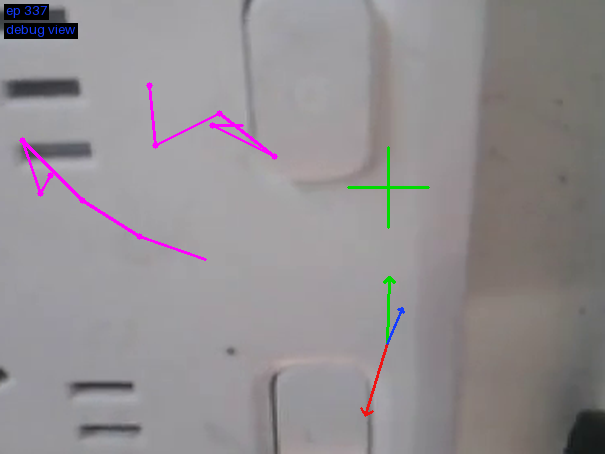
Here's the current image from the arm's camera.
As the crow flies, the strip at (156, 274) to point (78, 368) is 0.6 inches.
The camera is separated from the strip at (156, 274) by 3.2 inches.
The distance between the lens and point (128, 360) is 3.4 inches.
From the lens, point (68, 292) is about 3.2 inches away.
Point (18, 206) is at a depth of 3.1 inches.
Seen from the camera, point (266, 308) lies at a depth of 3.3 inches.
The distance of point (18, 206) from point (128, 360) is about 0.8 inches.
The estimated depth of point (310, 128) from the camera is 2.9 inches.
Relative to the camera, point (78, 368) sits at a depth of 3.4 inches.
